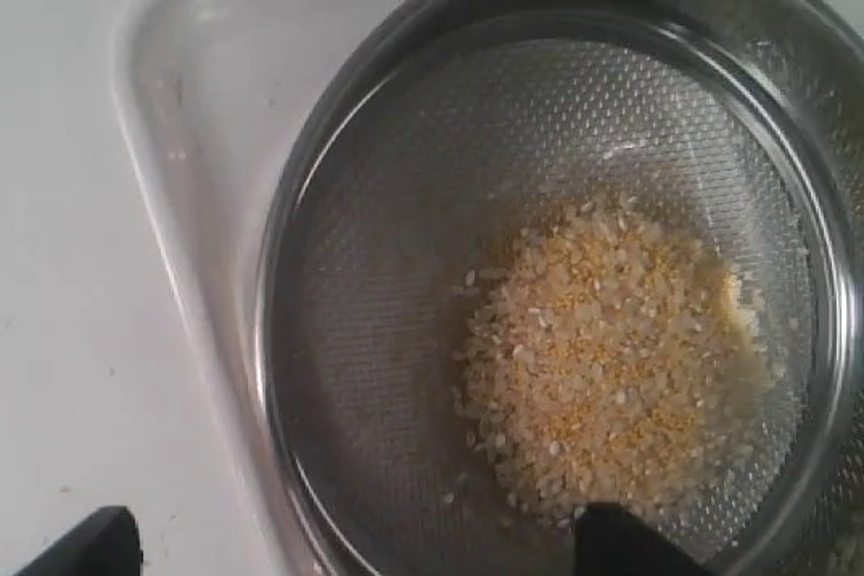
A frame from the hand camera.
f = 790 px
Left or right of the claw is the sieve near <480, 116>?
Right

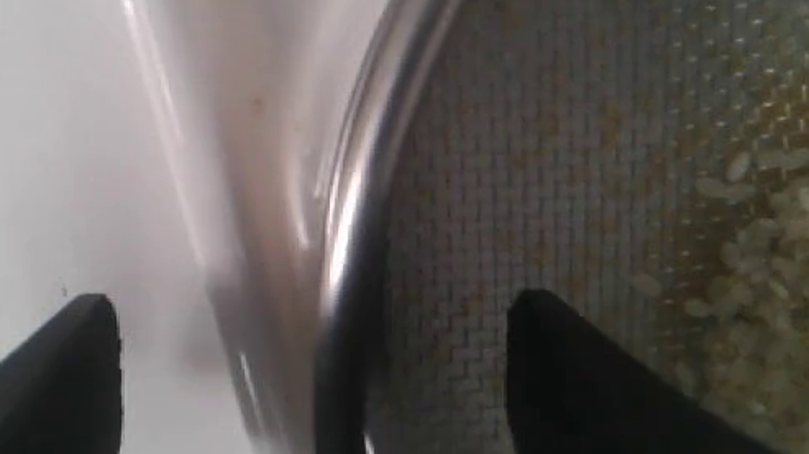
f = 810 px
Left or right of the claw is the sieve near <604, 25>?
Right

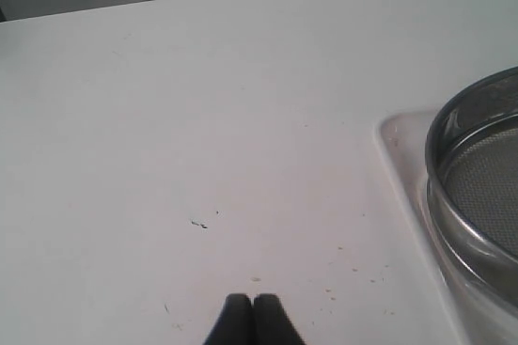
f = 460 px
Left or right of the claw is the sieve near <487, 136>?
Right

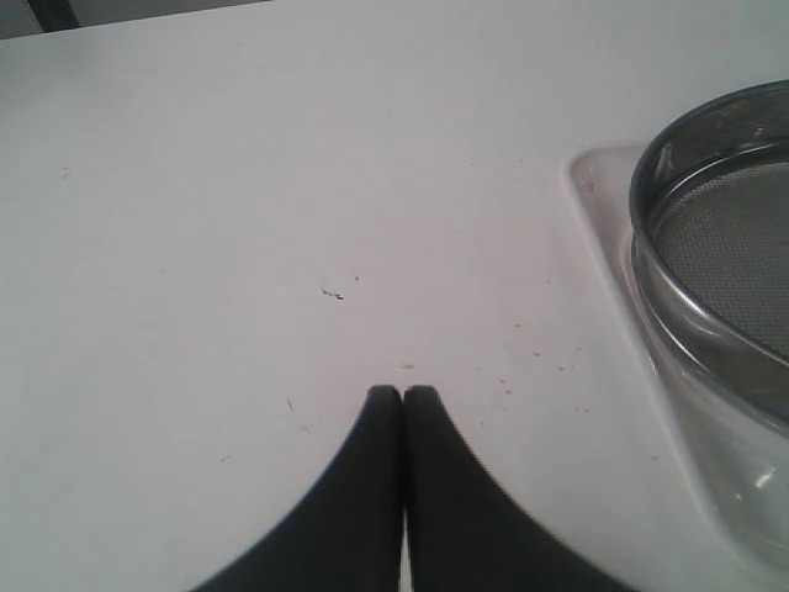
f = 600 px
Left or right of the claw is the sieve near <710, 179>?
Right

